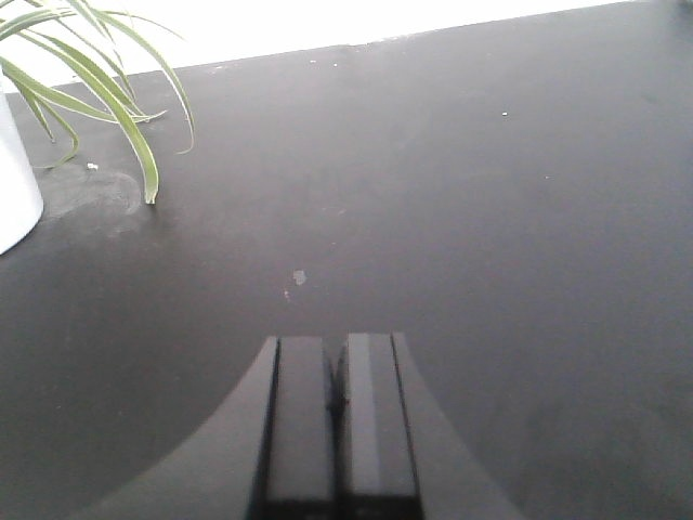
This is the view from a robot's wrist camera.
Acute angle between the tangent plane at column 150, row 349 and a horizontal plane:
0°
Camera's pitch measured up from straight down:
52°
